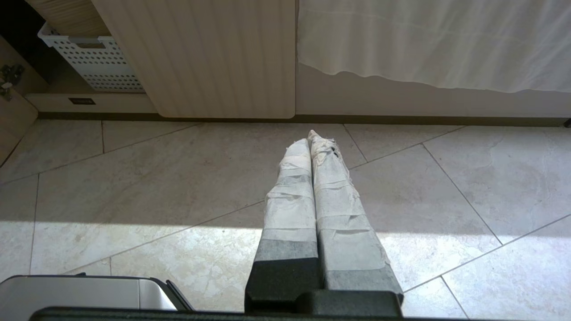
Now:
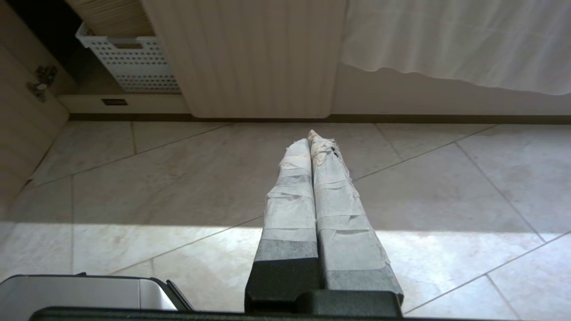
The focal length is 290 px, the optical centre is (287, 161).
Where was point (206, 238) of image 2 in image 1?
[165, 237]
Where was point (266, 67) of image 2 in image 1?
[225, 68]
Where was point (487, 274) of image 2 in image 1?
[441, 276]
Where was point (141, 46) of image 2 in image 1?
[103, 46]
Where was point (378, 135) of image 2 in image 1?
[345, 136]
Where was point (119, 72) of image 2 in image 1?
[86, 72]
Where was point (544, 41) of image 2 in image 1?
[497, 44]
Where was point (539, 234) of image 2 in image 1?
[497, 236]
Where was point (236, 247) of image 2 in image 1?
[194, 246]
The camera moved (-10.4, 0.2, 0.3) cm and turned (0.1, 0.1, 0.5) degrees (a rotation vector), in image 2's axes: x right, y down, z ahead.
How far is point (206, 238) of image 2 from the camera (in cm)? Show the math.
In image 1: (165, 237)
Lens distortion: small
Without the rotation = (165, 237) rotated by (-0.1, -0.1, -0.5) degrees = (165, 239)
Parallax in x = 165 - 206 = -41 px
Pixels from centre = 165 - 287 = -122 px
Depth = (focal length * move right - pixels from centre * move ahead) / parallax = (290 * (-10.4) - (-122) * 0.3) / (-41) = (-3016 - (-36.6)) / (-41) = -2979.4 / (-41) = 72.7 cm
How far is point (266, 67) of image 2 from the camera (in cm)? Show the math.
In image 1: (225, 68)
Lens distortion: small
Without the rotation = (225, 68) rotated by (-0.1, -0.1, -0.5) degrees = (224, 69)
Parallax in x = 224 - 266 = -42 px
Pixels from centre = 224 - 287 = -63 px
Depth = (focal length * move right - pixels from centre * move ahead) / parallax = (290 * (-10.4) - (-63) * 0.3) / (-42) = (-3016 - (-18.9)) / (-42) = -2997.1 / (-42) = 71.4 cm
